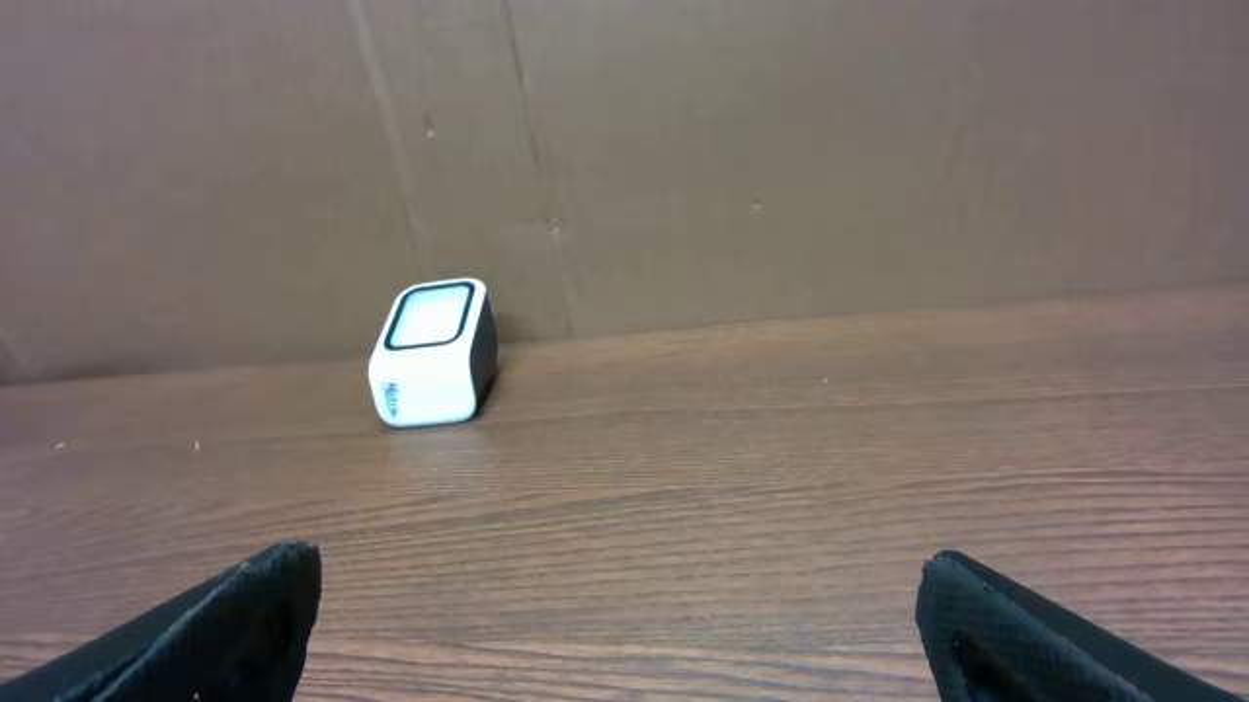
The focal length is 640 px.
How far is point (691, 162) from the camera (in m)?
0.576
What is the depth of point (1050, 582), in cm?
29.9
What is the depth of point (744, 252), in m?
0.604
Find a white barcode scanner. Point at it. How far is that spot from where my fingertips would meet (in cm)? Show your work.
Where the fingertips would meet: pixel (617, 581), depth ≈ 9.5 cm
White barcode scanner: pixel (436, 351), depth ≈ 52.4 cm
Ahead = object depth − fingertip depth = 52.4 − 9.5 = 42.9 cm
Right of the fingertips ≈ -15.1 cm
Down from the fingertips ≈ -3.2 cm
Total distance = √(ahead² + right² + down²) = √(42.9² + (-15.1)² + (-3.2)²) = 45.6 cm
